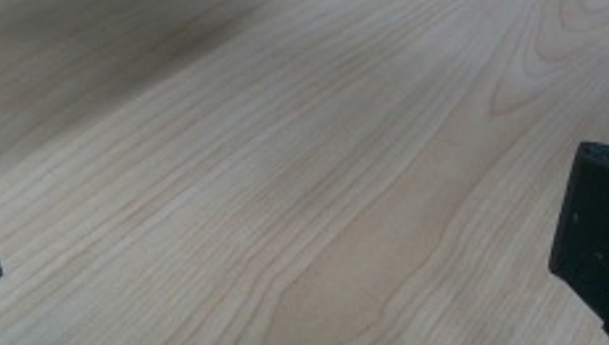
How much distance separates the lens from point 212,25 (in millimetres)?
247

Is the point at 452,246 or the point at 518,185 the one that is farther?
the point at 518,185

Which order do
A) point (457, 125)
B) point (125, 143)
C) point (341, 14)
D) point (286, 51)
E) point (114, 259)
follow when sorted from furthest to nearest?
point (341, 14)
point (286, 51)
point (457, 125)
point (125, 143)
point (114, 259)

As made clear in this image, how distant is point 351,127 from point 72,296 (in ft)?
0.353

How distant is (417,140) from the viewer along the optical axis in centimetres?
20.0

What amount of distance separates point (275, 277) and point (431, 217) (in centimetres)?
5.1

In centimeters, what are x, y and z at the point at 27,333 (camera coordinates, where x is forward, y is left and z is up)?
(13.4, 6.8, -4.0)

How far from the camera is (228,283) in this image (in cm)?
15.1

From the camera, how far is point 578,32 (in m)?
0.260

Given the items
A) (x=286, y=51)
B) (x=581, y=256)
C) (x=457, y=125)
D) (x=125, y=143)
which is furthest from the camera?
(x=286, y=51)

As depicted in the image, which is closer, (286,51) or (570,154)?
(570,154)

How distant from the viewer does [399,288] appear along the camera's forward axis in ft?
0.509

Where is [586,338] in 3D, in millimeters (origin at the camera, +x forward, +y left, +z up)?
(150, -66, -39)

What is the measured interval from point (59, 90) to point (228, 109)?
6.5 cm

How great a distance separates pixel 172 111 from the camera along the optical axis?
0.202 m

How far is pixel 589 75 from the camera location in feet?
0.776

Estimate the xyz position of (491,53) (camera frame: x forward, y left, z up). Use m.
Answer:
(0.244, -0.075, 0.049)

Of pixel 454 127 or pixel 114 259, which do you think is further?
pixel 454 127

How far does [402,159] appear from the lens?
192 millimetres

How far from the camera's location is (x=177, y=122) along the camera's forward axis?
197mm

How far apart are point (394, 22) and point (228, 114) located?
0.098 m

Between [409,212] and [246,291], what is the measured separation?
0.056 metres

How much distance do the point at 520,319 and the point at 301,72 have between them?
118 millimetres
